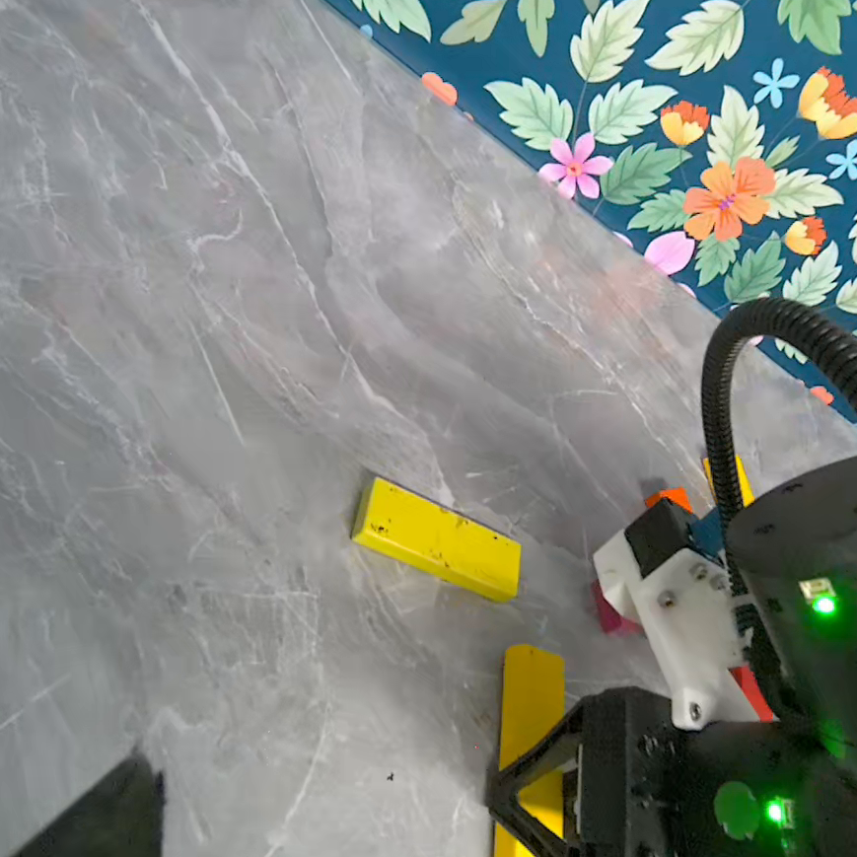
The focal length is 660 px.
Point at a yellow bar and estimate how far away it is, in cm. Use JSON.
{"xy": [406, 528], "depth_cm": 31.9}
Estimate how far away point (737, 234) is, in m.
0.600
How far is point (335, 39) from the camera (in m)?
0.476
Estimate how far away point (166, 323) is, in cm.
30.6
